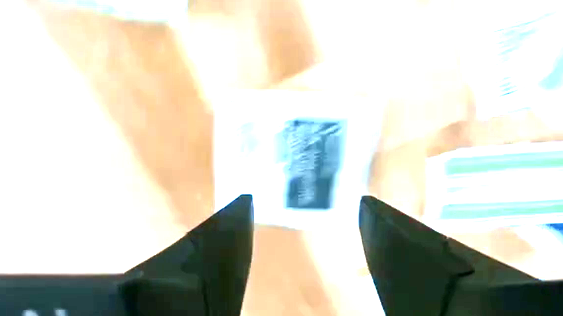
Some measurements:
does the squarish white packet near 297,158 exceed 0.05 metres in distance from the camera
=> yes
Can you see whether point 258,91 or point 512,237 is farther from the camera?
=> point 512,237
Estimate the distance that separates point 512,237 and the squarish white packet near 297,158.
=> about 0.102 metres
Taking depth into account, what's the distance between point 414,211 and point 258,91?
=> about 0.079 metres
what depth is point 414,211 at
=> about 0.130 metres
